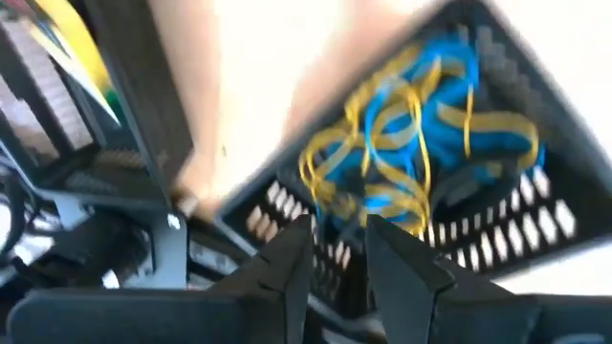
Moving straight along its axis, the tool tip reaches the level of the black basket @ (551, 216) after 2.4 cm.
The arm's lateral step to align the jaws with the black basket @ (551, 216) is 9.6 cm to the right.
